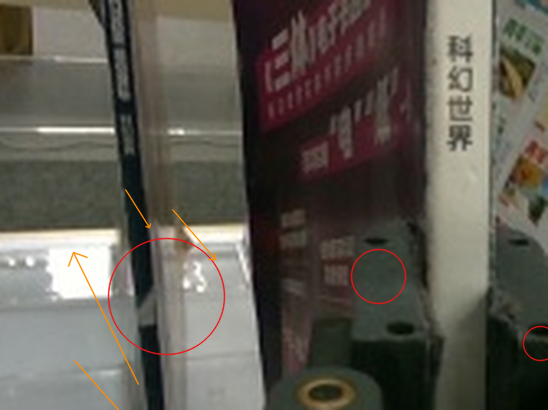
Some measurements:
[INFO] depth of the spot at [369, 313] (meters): 0.08
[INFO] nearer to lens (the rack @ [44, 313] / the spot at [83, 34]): rack @ [44, 313]
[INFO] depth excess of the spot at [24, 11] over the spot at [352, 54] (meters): 1.84
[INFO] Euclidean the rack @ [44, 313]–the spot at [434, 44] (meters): 0.36
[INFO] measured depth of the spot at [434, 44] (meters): 0.08
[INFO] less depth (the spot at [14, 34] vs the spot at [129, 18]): spot at [129, 18]
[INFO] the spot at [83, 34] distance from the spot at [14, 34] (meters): 0.32
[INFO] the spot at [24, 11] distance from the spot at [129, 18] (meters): 1.96
